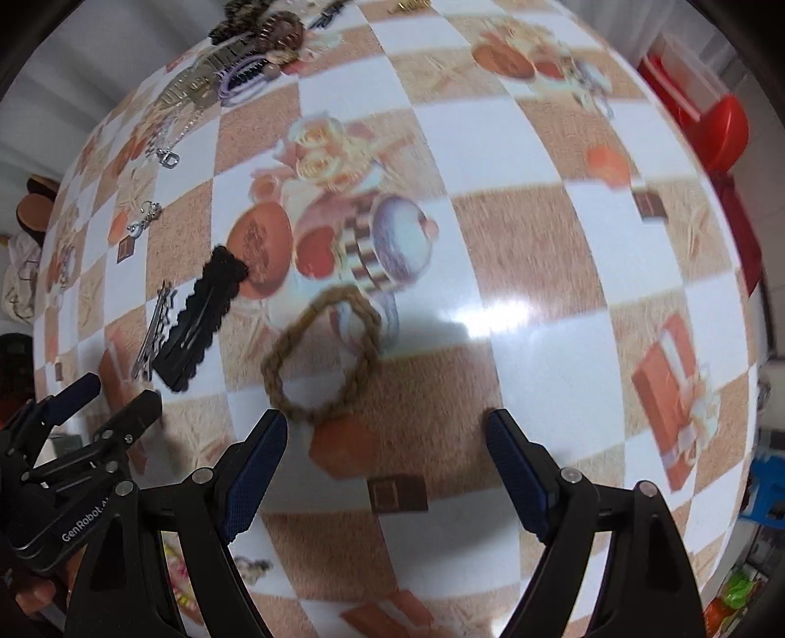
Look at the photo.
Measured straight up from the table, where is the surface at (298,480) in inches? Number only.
0.0
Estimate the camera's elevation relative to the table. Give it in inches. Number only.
5.0
